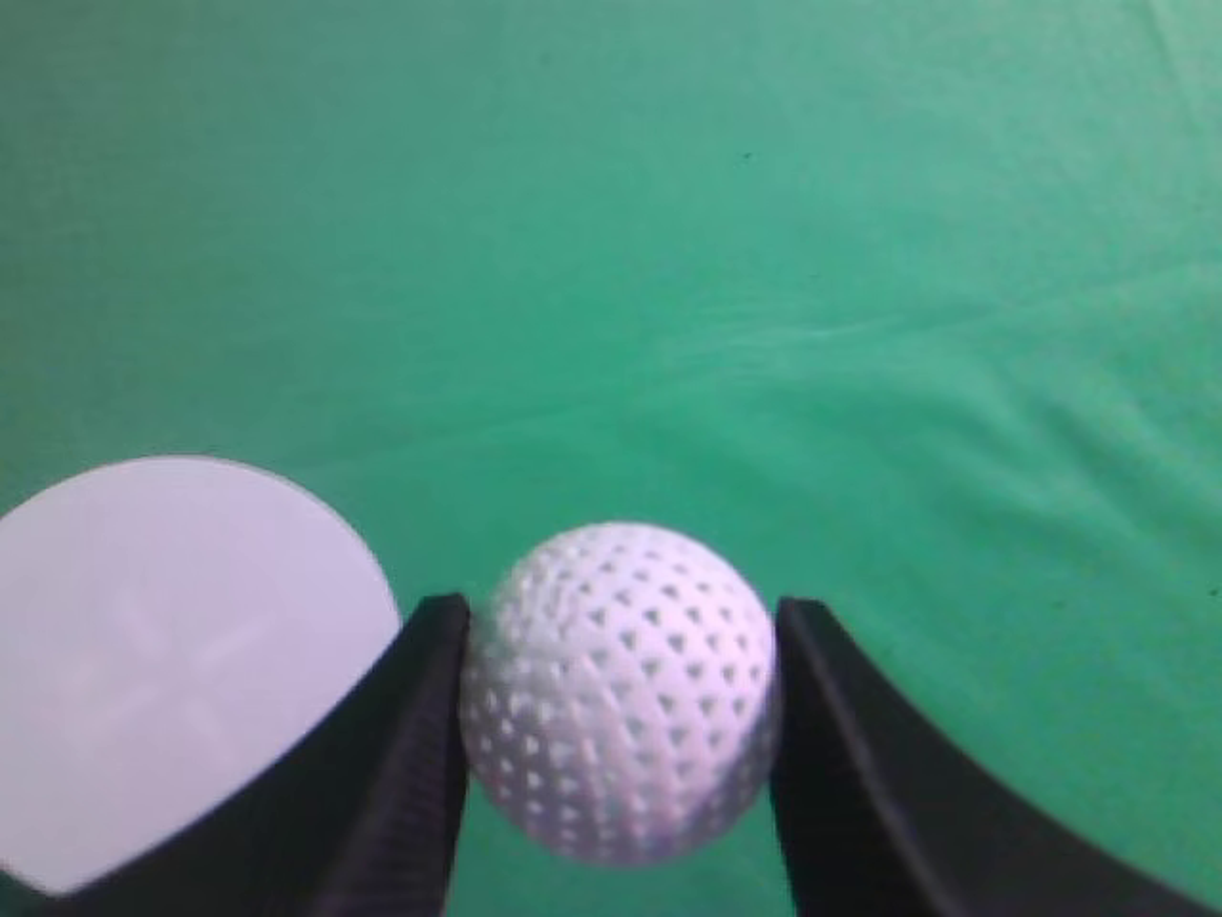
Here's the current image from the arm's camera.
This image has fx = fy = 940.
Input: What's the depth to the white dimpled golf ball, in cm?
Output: 9.5
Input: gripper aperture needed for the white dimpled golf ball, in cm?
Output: 3.4
